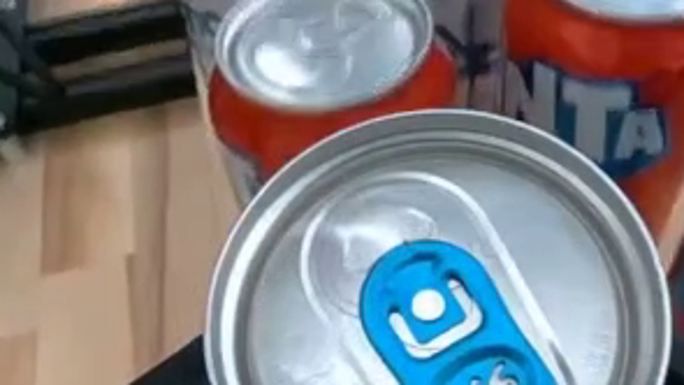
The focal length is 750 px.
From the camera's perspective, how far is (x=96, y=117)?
428 mm

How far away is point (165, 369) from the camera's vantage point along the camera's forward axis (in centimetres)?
8.8

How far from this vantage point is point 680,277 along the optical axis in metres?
0.171

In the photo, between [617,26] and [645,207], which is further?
[645,207]

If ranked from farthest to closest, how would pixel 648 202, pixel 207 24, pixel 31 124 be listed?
pixel 31 124, pixel 207 24, pixel 648 202

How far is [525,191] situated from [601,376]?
0.024 meters

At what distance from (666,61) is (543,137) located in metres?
0.114

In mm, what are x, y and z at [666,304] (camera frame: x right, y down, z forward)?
(36, 13, 82)

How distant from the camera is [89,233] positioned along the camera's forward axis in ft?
1.229

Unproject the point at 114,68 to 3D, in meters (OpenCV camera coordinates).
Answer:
(-0.129, -0.070, 0.434)

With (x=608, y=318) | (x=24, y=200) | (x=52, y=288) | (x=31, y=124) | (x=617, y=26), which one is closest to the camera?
(x=608, y=318)

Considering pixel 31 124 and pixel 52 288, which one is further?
pixel 31 124

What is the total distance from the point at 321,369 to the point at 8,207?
0.351m

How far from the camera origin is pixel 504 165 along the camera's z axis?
9.3 cm

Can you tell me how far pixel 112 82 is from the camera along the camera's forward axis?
42.5 centimetres

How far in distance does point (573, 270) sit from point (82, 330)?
0.295 meters

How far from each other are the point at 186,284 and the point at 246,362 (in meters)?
0.268

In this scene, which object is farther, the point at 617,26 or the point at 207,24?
the point at 207,24

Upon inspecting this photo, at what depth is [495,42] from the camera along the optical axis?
0.287m

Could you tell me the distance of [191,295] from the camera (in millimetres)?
344

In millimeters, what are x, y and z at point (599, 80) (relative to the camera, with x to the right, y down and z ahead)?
(66, -29, 191)

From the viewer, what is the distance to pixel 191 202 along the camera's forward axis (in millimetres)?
380
